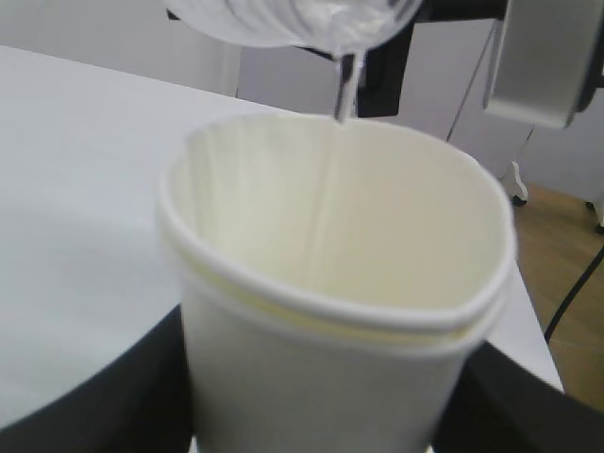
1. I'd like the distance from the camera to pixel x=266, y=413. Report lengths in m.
0.077
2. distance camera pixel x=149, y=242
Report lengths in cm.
30.3
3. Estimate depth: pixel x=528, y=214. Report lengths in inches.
73.1
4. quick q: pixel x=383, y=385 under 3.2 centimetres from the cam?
no
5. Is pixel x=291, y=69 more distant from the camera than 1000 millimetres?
yes
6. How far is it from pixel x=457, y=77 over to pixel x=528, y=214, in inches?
24.5
